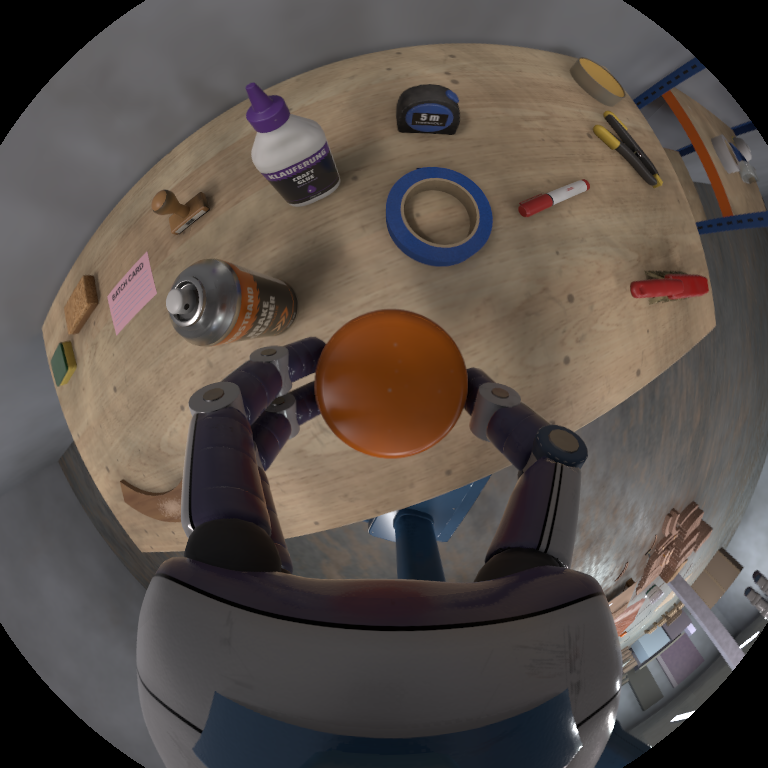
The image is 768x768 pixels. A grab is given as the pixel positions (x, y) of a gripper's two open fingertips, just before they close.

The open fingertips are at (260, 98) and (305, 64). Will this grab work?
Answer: No

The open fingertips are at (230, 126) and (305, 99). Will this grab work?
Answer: Yes

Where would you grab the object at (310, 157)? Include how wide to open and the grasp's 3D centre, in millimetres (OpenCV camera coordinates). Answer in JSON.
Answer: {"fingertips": [[242, 133], [291, 92]], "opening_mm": 47, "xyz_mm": [-81, -189, 108]}

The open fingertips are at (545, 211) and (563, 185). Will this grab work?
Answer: No

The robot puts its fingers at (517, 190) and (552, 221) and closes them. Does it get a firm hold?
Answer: Yes

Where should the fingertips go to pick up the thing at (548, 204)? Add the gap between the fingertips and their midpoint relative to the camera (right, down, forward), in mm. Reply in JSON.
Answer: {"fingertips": [[546, 185], [562, 210]], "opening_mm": 38, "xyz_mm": [216, -235, 239]}

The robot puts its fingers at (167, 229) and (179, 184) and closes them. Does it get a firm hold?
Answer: Yes

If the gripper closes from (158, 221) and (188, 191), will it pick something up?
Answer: Yes

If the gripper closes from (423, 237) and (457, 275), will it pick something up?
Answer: No

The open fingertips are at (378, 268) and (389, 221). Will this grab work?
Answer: No

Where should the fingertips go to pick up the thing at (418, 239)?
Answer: [[457, 228], [491, 247]]

